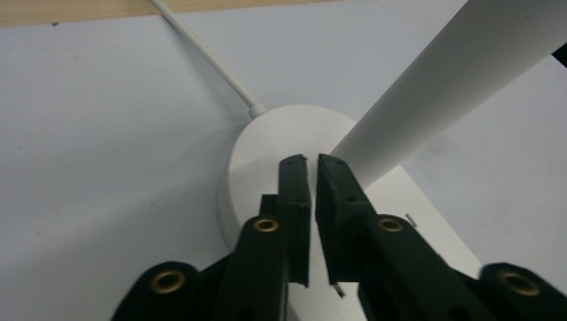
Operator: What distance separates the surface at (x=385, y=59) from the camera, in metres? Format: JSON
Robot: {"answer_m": 0.271}
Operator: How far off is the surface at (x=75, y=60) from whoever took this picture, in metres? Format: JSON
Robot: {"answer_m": 0.161}
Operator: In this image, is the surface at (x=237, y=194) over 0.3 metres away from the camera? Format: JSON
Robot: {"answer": false}
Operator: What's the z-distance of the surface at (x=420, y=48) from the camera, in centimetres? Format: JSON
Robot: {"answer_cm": 30.4}
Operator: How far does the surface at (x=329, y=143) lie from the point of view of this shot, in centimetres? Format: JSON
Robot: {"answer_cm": 15.3}
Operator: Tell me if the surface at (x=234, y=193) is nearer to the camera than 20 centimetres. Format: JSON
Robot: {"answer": true}
